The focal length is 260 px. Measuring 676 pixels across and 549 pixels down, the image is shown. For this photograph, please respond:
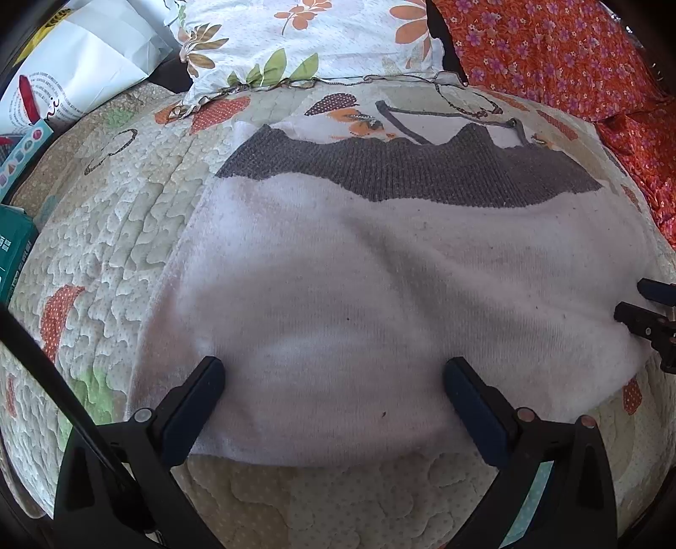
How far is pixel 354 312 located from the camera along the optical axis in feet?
0.362

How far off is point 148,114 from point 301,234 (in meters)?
0.476

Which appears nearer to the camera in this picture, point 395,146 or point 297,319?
point 297,319

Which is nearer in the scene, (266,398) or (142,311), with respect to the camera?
(266,398)

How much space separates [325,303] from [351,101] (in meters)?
0.268

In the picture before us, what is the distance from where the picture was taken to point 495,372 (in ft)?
0.301

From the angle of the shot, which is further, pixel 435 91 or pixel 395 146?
pixel 435 91

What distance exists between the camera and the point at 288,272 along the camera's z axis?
4.66 inches

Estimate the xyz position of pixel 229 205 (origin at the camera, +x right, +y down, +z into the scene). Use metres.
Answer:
(-0.061, -0.045, 0.137)

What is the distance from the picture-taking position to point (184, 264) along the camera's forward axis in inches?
4.82

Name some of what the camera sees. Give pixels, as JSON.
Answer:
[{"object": "grey ribbed band", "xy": [384, 171]}]

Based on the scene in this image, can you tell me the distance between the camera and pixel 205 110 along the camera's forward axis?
27.0 cm

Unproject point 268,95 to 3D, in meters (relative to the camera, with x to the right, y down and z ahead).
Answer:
(-0.088, -0.252, 0.275)

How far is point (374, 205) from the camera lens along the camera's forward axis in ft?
0.446

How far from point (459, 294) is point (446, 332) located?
1.8 cm

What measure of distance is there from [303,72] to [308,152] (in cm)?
21.7

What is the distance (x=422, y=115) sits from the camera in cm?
23.1

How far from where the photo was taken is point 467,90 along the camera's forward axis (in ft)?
0.923
